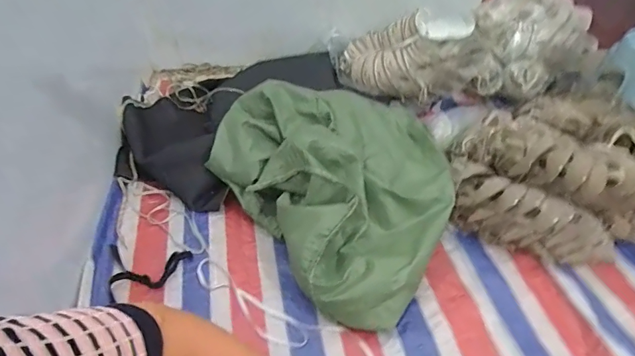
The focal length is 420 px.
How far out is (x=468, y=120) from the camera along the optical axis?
1.281 meters

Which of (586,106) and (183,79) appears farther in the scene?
(183,79)

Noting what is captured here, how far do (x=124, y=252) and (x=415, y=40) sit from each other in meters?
1.056

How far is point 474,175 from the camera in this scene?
1.052 metres

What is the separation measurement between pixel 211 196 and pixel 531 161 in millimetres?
797

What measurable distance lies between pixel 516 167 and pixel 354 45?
0.767 metres

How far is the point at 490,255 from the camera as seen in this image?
106.3cm

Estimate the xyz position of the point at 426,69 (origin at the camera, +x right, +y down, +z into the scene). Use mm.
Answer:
(350, -350, 1353)

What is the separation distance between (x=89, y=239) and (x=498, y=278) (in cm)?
98.2

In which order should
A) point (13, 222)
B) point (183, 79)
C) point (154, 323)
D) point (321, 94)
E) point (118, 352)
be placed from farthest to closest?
point (183, 79), point (321, 94), point (13, 222), point (154, 323), point (118, 352)

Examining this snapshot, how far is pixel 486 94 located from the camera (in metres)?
1.492

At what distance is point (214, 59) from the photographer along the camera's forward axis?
5.840ft

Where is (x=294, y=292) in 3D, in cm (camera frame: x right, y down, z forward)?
(-5.2, 26.4, 96.9)

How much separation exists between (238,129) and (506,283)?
0.774m

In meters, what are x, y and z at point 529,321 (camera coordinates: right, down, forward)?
(0.469, 0.318, 0.935)

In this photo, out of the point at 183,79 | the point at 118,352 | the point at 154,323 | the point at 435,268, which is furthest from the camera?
the point at 183,79

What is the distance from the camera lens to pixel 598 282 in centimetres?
101.0

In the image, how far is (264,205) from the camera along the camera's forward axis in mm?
1095

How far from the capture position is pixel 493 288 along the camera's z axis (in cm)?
100.4

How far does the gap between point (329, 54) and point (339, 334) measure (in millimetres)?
1013

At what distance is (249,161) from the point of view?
3.563 feet

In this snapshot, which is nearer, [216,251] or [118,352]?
[118,352]

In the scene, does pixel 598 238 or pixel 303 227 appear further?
pixel 598 238
